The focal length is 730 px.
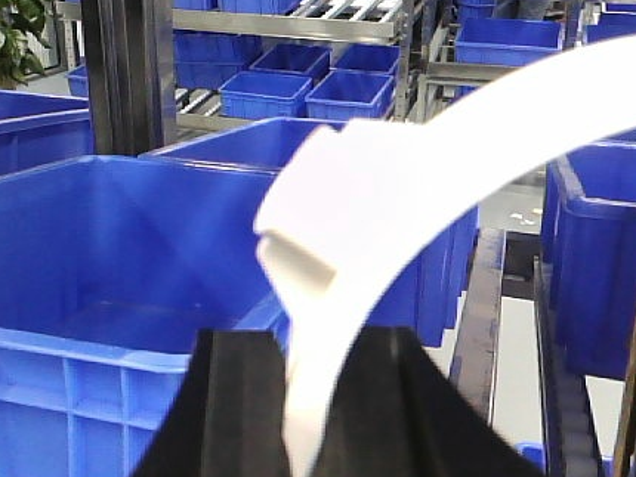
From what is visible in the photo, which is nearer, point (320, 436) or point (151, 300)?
point (320, 436)

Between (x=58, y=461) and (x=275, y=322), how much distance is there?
119mm

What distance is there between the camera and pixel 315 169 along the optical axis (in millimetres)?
107

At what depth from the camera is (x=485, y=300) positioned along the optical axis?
2.791 feet

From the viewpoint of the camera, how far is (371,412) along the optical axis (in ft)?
0.310

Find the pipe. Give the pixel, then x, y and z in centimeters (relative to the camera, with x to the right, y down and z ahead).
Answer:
[420, 157], at (1.4, -1.1, 10.0)

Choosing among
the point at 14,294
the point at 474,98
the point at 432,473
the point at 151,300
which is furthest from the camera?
the point at 151,300

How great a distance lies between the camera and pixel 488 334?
763 mm

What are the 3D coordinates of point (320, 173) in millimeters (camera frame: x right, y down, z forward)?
(0, -10, 106)

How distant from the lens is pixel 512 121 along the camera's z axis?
9.9 cm

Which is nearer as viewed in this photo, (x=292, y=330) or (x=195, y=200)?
(x=292, y=330)

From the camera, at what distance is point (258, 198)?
0.687 meters

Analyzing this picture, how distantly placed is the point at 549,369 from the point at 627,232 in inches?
5.94

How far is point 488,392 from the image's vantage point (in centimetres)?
65.6

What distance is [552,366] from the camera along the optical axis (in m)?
0.721

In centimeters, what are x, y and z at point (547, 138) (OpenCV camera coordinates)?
(3.1, -1.3, 9.7)

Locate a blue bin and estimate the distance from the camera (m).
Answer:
(22, 299), 0.647 m

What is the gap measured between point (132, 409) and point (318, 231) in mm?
228

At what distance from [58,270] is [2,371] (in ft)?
1.306
